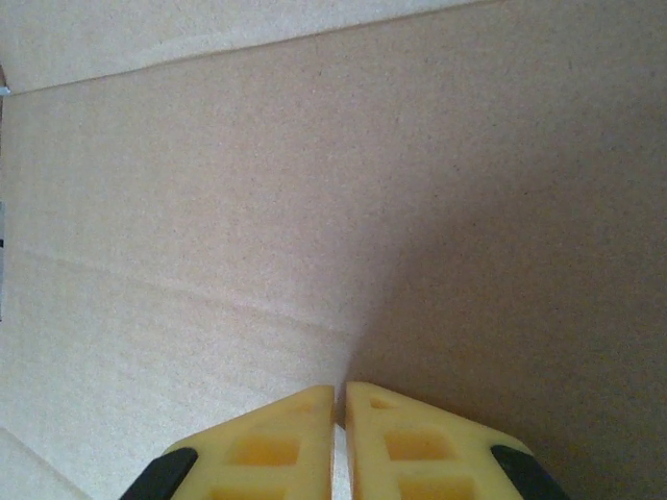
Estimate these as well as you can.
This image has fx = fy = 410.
**Question:** What's the distance from my viewpoint to the spot at (148, 201) (centimetres)?
**Answer:** Estimated at 13.6 cm.

**Question:** How much distance separates the camera from the spot at (216, 136) (centimetres)?
**Answer:** Somewhere near 11.9 cm.

**Question:** Say the depth of the spot at (494, 216). I need it in centimetres.
**Answer:** The spot at (494, 216) sits about 7.9 cm away.

**Question:** The spot at (29, 303) — depth (centimetres)?
**Answer:** 18.3 cm or so.

**Question:** Can you tell me whether the spot at (394, 169) or the spot at (68, 92) is closer to the camera?
**Answer:** The spot at (394, 169) is closest.

